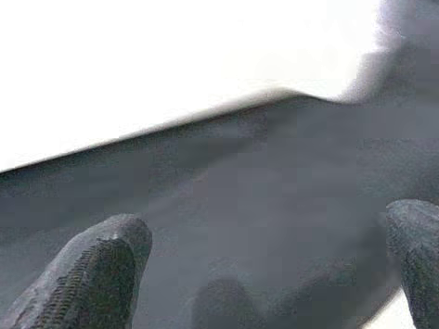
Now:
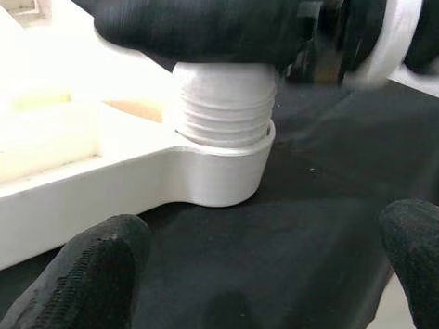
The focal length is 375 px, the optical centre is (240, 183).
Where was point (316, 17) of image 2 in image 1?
out of view
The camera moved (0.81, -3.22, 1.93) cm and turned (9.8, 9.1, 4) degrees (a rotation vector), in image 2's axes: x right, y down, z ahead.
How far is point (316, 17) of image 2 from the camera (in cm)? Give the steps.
Match in image 1: out of view, so can't triangulate
Depth by eye ~ 11.1 cm
